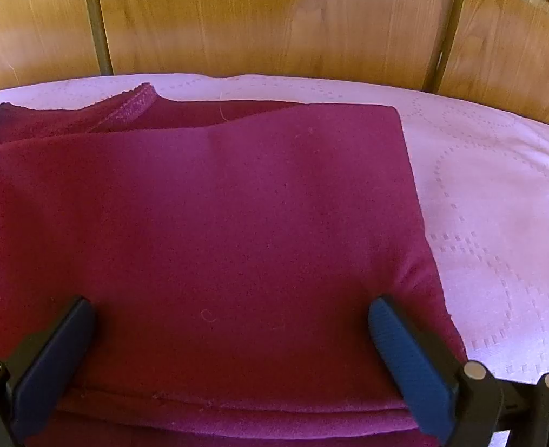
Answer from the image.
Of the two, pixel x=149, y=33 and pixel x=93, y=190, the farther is pixel x=149, y=33.
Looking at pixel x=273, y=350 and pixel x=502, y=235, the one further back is pixel x=502, y=235.
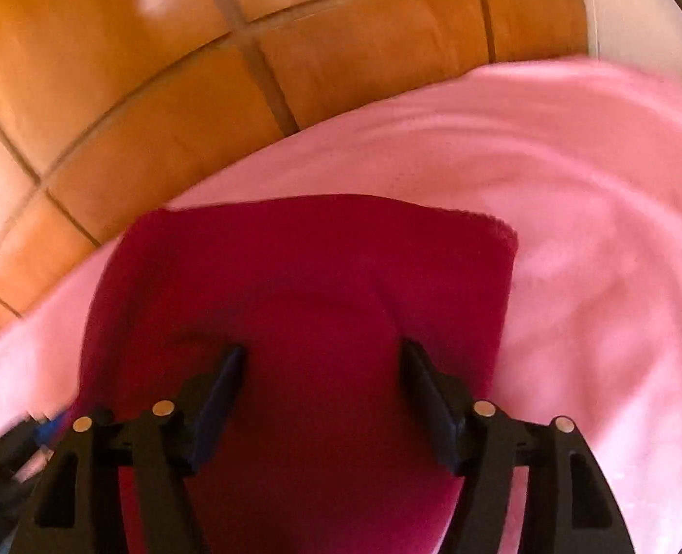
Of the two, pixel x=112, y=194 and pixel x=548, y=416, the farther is pixel x=112, y=194.
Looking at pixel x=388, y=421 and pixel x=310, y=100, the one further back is pixel x=310, y=100.
